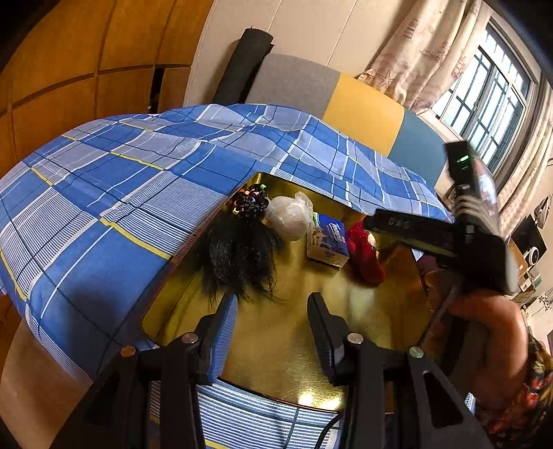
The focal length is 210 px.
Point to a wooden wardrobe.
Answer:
(69, 69)

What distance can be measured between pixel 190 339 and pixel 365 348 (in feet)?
0.22

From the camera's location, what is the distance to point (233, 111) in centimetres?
63.8

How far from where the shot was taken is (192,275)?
19.2cm

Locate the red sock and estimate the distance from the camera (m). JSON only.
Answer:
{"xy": [363, 255], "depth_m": 0.274}

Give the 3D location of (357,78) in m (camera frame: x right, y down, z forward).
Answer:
(0.489, -0.928, 0.873)

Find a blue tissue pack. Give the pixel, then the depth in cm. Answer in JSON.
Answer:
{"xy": [328, 241], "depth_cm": 26.1}

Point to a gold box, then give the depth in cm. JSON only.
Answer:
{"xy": [276, 362], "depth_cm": 17.2}

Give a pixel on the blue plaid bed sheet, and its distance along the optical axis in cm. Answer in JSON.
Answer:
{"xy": [103, 193], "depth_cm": 24.6}

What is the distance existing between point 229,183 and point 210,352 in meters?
0.32

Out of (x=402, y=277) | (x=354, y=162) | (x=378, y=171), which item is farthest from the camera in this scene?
(x=378, y=171)

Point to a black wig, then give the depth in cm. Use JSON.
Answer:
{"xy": [242, 262], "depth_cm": 22.2}

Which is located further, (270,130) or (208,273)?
(270,130)

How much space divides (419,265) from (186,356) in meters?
0.32

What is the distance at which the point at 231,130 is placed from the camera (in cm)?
55.3

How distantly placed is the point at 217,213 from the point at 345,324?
0.553ft

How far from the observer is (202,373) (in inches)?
2.42

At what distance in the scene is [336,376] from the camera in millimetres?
63

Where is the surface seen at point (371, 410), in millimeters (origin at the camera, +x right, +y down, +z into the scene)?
(28, 48, 40)

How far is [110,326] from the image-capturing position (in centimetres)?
14.0

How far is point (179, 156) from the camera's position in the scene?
37.3 centimetres

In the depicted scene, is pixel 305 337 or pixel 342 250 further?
pixel 342 250

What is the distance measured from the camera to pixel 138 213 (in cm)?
24.4
